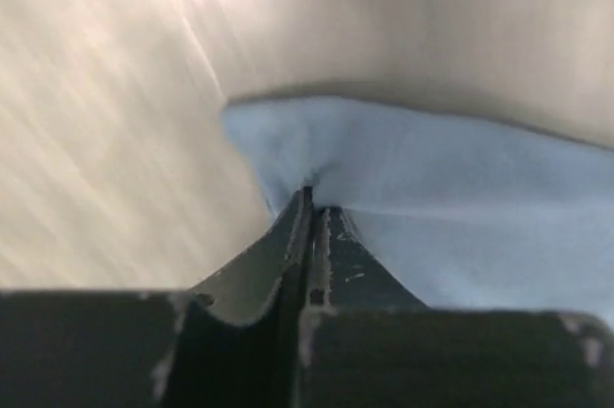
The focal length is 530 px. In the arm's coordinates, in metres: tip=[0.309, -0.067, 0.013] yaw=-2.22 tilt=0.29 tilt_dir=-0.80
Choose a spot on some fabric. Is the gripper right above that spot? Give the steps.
Fabric: at (485, 215)
Where the gripper would land: (318, 190)
Error right in the picture ≈ 0.047 m
Error up in the picture ≈ -0.003 m
Picture right, in the arm's axes = (cos(yaw), sin(yaw)) = (cos(-2.22), sin(-2.22)) = (-0.605, -0.797)
Picture up, in the arm's axes = (-sin(yaw), cos(yaw)) = (0.797, -0.605)
Move = error right × picture right + error up × picture up = 0.047 × (-0.605, -0.797) + (-0.003) × (0.797, -0.605) = (-0.031, -0.036) m
New position = tip + move = (0.309, -0.067) + (-0.031, -0.036) = (0.278, -0.103) m
Length of the move = √((-0.031)² + (-0.036)²) = 0.048 m
Lined up (within 0.02 m)? 0.048 ≥ 0.02, so no
